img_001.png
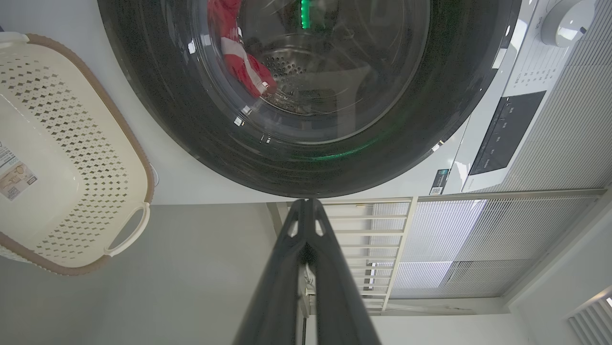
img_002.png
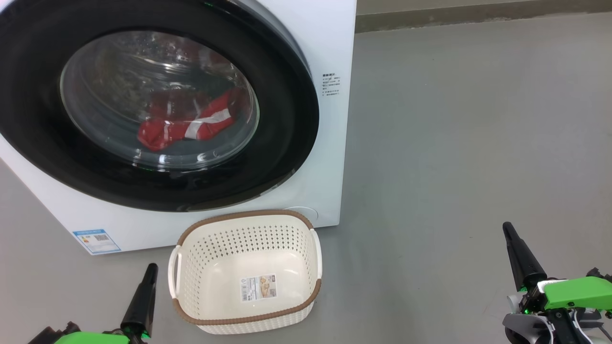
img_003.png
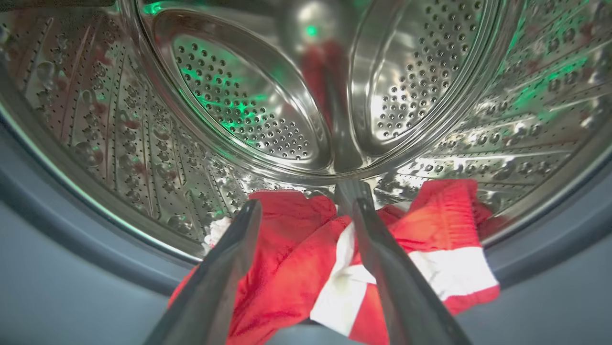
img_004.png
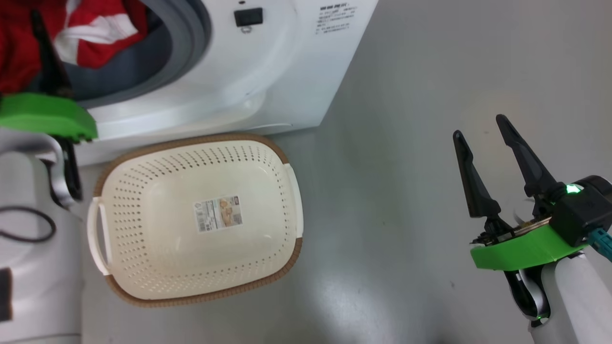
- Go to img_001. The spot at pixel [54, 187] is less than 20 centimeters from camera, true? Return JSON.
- {"value": false}
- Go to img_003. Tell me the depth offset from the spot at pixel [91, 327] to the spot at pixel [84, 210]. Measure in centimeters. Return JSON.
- {"value_cm": 3.2}
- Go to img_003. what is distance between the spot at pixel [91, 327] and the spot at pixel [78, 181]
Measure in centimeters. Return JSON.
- {"value_cm": 9.9}
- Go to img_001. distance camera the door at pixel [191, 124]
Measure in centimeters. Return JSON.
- {"value_cm": 36.1}
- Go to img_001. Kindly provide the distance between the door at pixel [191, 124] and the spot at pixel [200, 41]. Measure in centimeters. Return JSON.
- {"value_cm": 12.3}
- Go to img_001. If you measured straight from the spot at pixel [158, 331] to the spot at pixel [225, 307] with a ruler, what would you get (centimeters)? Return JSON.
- {"value_cm": 42.3}
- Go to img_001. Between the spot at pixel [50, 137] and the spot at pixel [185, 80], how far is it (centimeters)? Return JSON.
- {"value_cm": 29.2}
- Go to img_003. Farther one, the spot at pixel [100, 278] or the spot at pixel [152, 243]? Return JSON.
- {"value": "spot at pixel [152, 243]"}
